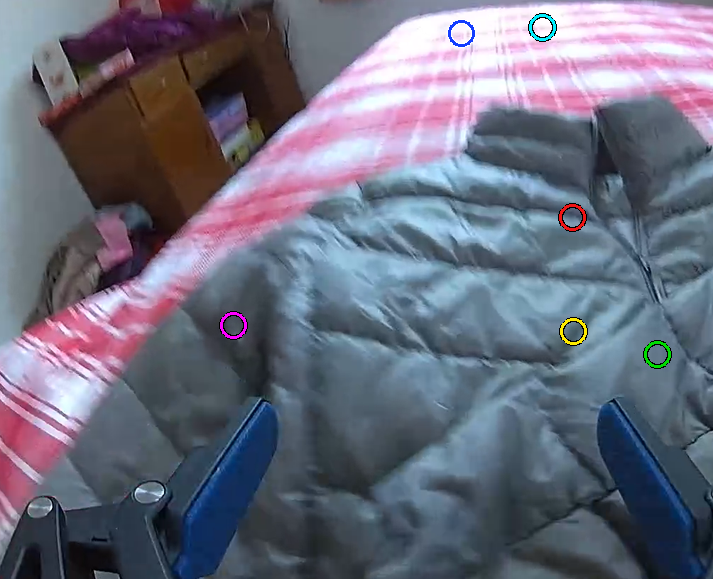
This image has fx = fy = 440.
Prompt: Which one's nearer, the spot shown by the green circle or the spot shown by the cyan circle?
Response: The spot shown by the green circle

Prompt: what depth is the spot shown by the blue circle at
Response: 85.6 cm

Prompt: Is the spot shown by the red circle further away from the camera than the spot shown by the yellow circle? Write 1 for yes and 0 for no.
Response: 1

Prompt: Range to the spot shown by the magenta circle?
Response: 25.2 cm

